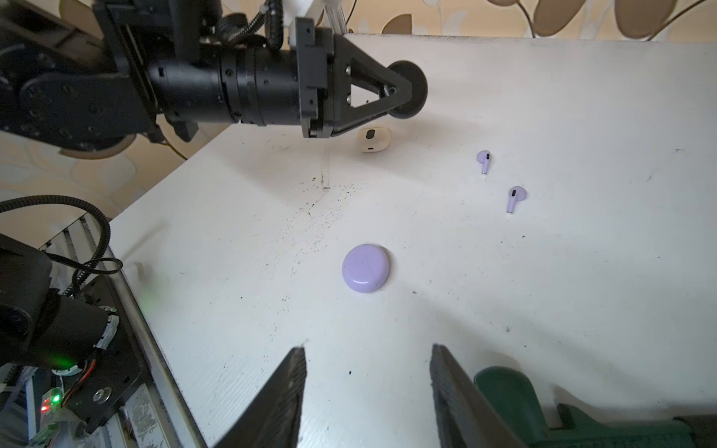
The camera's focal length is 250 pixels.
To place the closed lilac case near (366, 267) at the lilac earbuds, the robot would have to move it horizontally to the right in the image.
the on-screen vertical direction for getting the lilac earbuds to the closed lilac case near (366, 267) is down
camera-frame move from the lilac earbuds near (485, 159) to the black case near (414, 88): 9.8 centimetres to the left, 5.1 centimetres up and 6.2 centimetres back
